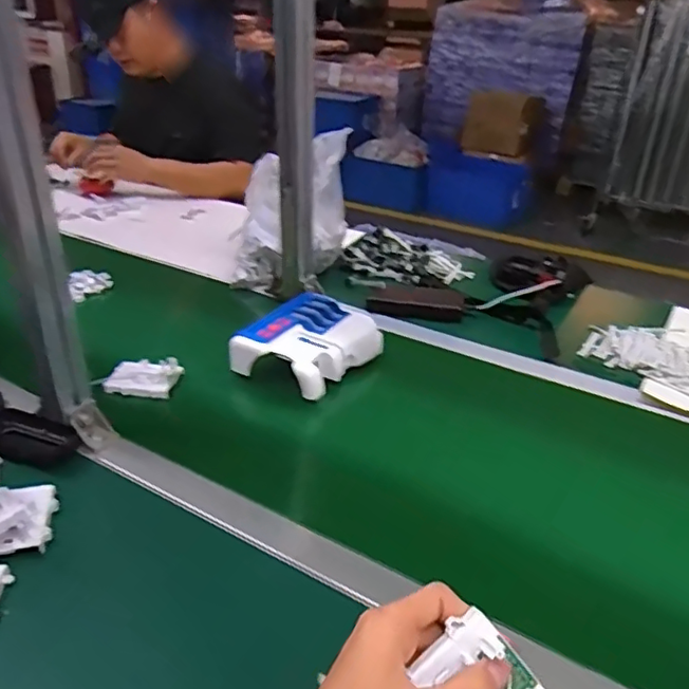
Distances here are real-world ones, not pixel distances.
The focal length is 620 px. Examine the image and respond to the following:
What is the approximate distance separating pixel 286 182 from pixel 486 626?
70.6 centimetres

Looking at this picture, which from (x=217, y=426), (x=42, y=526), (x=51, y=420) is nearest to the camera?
(x=42, y=526)

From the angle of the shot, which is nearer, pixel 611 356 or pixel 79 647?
pixel 79 647

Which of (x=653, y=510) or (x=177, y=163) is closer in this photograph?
(x=653, y=510)

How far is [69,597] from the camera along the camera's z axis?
1.755ft

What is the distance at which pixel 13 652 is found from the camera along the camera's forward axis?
48.9 centimetres

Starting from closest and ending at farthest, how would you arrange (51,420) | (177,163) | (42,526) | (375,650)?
(375,650)
(42,526)
(51,420)
(177,163)

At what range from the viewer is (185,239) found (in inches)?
53.87

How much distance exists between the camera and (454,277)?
109.8cm

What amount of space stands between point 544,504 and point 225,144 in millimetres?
1154

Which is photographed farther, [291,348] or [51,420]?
[291,348]

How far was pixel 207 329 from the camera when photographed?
4.968 feet

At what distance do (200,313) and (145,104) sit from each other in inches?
21.02

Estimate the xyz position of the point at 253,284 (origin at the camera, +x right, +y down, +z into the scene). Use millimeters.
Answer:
(-155, -101, 1059)

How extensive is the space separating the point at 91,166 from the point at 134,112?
0.201m

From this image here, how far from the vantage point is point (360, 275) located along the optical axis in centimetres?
110.2

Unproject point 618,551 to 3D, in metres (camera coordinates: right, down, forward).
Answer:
(0.311, 0.234, 0.706)

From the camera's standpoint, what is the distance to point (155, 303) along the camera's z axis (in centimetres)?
139.6

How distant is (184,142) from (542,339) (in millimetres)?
1020

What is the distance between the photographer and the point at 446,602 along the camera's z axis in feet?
1.115

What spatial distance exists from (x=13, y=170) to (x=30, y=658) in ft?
1.311

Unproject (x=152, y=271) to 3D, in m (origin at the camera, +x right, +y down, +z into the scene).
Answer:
(-0.414, -0.158, 1.344)

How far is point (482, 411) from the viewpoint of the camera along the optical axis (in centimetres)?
82.8
